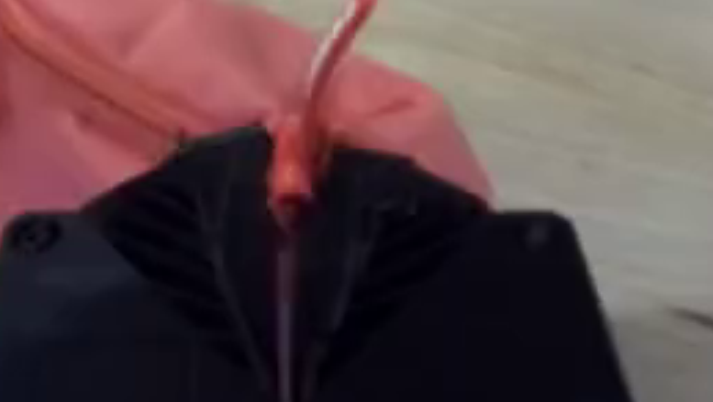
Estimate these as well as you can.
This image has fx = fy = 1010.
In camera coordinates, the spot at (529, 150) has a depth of 31.7 cm.
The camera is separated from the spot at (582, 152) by 31.6 cm.
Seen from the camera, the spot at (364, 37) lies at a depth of 32.5 cm.
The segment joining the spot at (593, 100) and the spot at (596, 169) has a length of 2.2 cm.
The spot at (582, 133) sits 31.7 cm from the camera.
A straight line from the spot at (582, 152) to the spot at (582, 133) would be 0.6 cm long.
